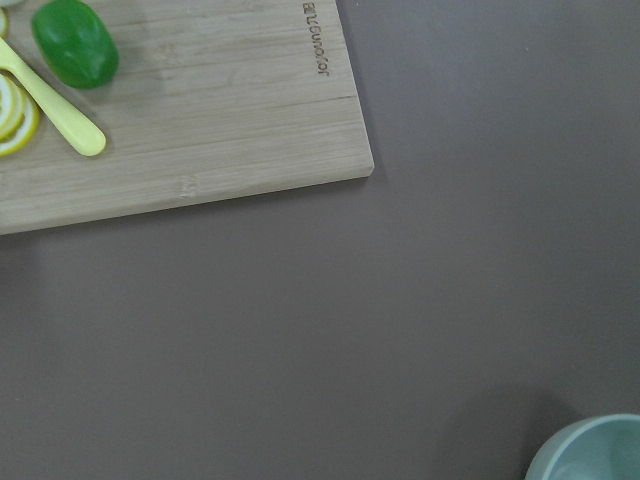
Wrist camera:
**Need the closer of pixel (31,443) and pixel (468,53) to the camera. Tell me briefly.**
pixel (31,443)

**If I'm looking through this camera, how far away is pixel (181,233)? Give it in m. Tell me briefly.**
0.253 metres from the camera.

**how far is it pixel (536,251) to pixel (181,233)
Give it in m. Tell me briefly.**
roughly 0.200 metres

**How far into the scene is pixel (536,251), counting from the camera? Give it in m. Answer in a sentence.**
The depth is 0.266 metres.

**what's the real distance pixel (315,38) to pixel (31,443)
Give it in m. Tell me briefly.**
0.268 metres or so.

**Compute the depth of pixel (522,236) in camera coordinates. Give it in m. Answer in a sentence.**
Pixel (522,236) sits about 0.266 metres away.

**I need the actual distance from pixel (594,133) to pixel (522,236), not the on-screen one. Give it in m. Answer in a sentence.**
My estimate is 0.079 metres.

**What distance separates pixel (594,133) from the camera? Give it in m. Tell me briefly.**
Depth: 0.276 metres.

